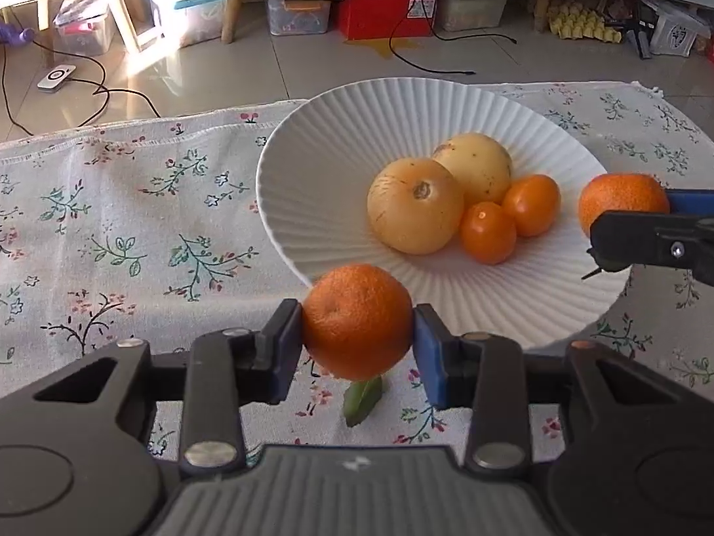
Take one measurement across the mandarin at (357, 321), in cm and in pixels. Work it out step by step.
True span ~ 3.7 cm
Opposite edges: (357, 263), (357, 380)
Span in the image = 380 - 263 = 117 px
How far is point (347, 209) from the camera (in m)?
0.267
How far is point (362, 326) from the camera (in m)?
0.140
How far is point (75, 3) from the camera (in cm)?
90.1
